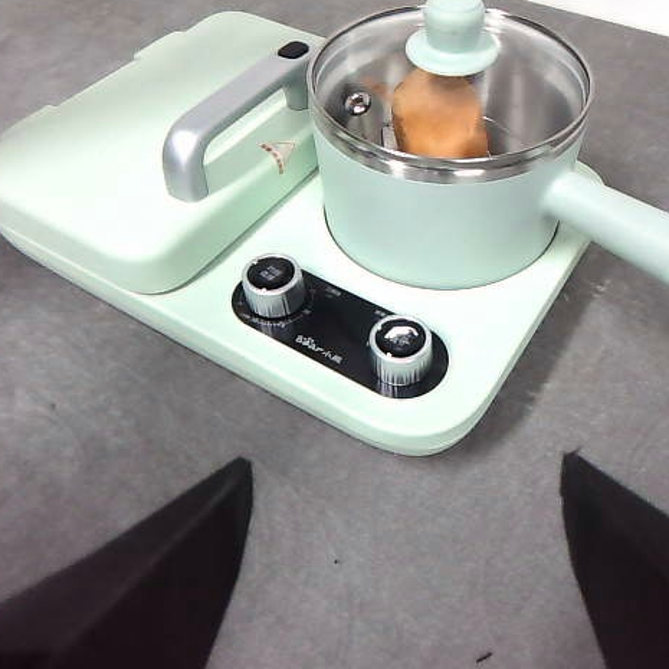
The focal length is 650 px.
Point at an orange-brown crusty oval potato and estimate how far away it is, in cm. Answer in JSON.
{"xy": [438, 111], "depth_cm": 35.2}
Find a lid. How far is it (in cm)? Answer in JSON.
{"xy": [535, 85], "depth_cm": 37.9}
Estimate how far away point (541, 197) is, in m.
0.346
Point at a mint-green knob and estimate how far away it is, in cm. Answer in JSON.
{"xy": [453, 46], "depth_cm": 33.4}
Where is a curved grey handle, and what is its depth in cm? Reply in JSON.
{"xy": [187, 140], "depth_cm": 36.1}
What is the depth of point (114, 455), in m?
0.372
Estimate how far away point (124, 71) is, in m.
0.472
